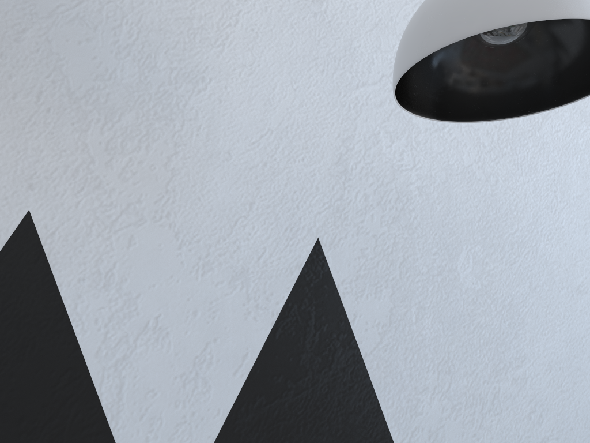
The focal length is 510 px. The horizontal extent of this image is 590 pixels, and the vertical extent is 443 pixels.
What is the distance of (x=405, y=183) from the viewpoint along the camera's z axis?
2.23ft

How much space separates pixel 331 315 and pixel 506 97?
1.03 feet

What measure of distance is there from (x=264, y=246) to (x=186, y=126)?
166mm

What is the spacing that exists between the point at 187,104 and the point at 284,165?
0.13 m

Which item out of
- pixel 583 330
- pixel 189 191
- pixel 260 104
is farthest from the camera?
pixel 583 330

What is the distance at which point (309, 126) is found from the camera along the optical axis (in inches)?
25.4

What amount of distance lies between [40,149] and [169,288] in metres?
0.20

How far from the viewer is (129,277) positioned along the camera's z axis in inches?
21.5

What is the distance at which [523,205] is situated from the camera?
0.74 m

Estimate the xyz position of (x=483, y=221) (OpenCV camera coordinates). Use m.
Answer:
(0.26, -0.01, 0.71)

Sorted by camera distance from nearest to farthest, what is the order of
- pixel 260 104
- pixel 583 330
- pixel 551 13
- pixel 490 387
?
pixel 551 13 → pixel 260 104 → pixel 490 387 → pixel 583 330

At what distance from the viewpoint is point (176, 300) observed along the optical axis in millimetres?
560

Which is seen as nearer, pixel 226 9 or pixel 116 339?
pixel 116 339

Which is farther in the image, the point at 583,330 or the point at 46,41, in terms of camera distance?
the point at 583,330

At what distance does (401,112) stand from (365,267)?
220 millimetres

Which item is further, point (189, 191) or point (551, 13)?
point (189, 191)

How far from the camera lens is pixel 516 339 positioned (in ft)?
2.30

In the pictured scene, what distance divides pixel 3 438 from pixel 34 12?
0.44 metres

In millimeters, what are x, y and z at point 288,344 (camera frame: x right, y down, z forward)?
(-7, 138, 595)

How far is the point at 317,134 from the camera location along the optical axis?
2.12ft

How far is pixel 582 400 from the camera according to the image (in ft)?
2.38

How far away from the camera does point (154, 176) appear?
1.88 ft

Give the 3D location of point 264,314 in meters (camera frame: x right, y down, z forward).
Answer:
(-0.04, 0.10, 0.59)
